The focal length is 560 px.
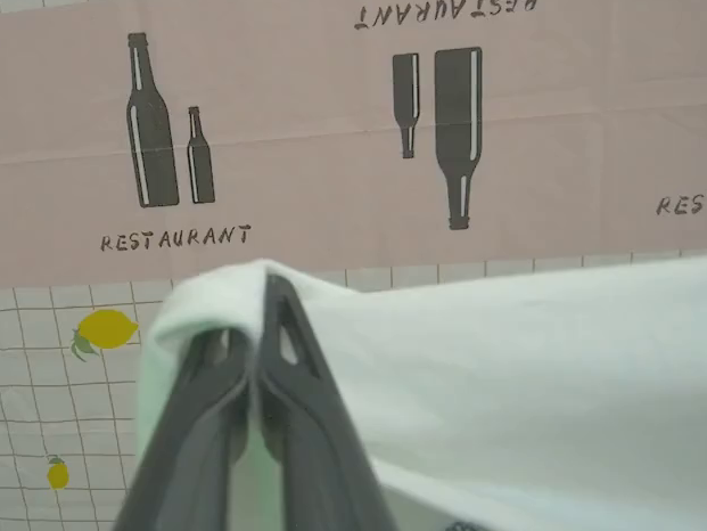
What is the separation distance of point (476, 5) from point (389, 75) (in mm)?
105

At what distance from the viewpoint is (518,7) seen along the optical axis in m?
0.591

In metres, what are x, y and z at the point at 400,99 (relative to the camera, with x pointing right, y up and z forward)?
(0.046, 0.173, 0.604)

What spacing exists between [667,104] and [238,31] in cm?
44.1

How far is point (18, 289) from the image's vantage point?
61.8 centimetres

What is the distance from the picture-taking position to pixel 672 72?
0.622 meters

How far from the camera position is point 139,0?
1.803 ft

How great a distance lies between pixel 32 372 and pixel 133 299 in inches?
6.84

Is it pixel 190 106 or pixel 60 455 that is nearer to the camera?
pixel 190 106

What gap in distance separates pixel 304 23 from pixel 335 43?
3.8 centimetres

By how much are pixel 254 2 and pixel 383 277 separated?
32.1cm

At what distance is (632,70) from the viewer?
2.026 ft

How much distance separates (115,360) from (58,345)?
0.075 m

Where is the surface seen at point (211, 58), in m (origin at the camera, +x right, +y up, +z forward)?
(-0.149, 0.220, 0.573)

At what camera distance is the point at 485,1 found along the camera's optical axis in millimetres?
587

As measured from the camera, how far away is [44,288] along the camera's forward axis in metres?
0.620

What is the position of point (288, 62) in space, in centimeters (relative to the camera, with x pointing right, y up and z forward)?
(-6.8, 21.3, 58.2)

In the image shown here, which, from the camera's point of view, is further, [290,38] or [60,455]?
[60,455]

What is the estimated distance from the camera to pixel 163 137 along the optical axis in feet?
1.931

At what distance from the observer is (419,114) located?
1.998 ft
